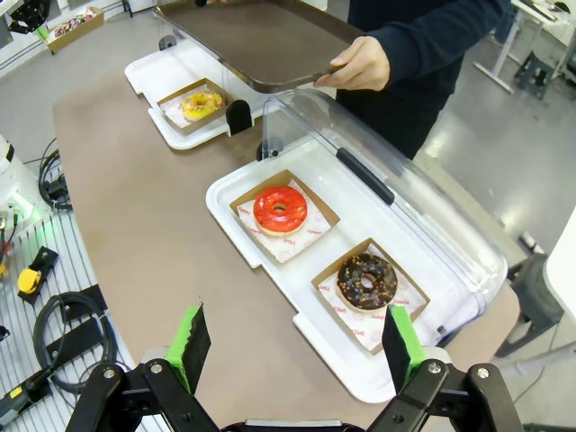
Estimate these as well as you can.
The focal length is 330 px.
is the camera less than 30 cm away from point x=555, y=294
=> no
